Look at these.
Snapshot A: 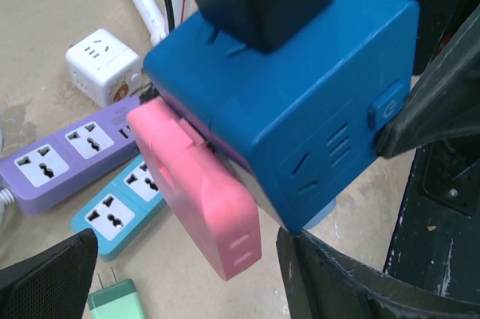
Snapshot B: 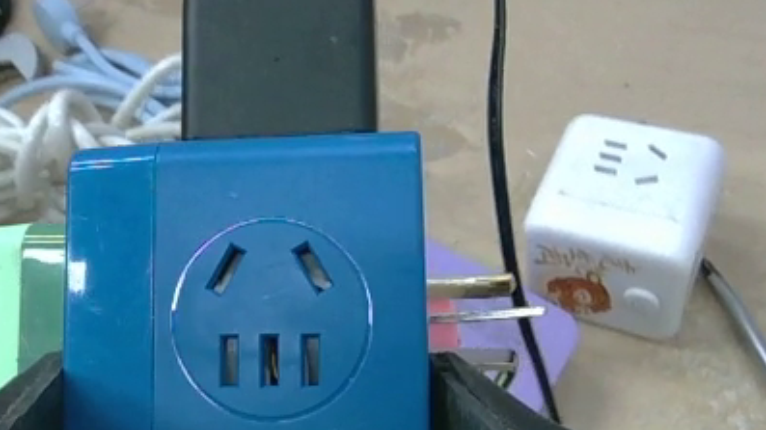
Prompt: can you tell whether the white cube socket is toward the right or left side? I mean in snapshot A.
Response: left

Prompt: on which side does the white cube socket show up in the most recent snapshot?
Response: right

